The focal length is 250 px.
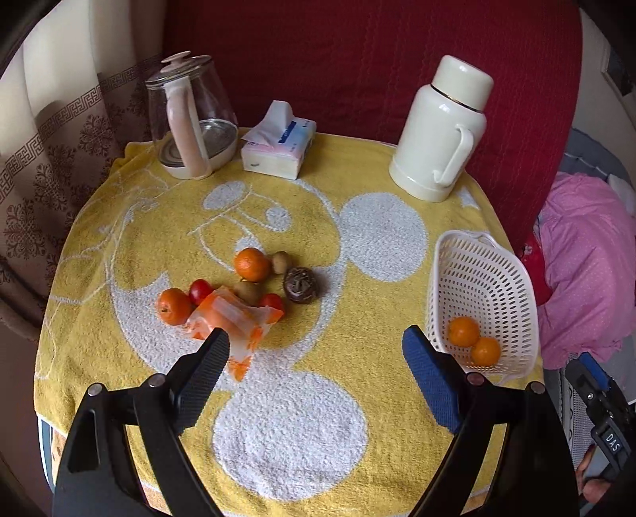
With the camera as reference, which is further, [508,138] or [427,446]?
[508,138]

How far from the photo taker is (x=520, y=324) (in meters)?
0.222

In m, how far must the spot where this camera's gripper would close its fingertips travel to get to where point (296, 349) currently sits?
0.124

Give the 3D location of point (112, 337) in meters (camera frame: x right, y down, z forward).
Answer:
(-0.247, 0.092, 0.211)

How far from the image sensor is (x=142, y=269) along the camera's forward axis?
26.4 centimetres

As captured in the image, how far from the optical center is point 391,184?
391 millimetres

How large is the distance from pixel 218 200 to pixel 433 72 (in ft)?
2.640

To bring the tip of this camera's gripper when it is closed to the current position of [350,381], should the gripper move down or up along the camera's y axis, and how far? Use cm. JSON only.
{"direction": "down", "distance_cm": 8.7}

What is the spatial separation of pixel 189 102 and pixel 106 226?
0.236m

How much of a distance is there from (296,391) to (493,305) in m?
0.284

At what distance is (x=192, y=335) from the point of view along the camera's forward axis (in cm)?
21.4

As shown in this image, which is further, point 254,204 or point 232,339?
point 254,204

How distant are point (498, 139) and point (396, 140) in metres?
0.432

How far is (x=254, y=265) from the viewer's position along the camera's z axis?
0.817 feet

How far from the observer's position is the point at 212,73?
262 millimetres

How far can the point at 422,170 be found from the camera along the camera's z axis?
34.3 cm

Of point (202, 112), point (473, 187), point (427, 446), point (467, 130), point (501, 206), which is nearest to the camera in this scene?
point (427, 446)

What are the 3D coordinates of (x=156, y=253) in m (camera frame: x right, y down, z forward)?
(-0.209, -0.011, 0.274)

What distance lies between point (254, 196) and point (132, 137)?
670mm

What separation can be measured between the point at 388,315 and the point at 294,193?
0.214 meters

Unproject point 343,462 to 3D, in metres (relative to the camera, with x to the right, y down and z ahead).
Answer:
(0.027, 0.196, 0.180)

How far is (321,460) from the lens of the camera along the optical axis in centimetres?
18.0

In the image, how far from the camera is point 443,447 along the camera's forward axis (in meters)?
0.186

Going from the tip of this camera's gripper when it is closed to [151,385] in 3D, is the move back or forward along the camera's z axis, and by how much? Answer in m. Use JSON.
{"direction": "back", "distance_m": 0.066}

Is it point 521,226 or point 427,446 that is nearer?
point 427,446

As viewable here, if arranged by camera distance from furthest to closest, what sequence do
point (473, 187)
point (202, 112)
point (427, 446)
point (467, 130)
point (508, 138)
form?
point (508, 138) → point (473, 187) → point (202, 112) → point (467, 130) → point (427, 446)

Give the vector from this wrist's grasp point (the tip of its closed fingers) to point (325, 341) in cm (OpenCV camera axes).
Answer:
(1.0, 4.7, 11.7)
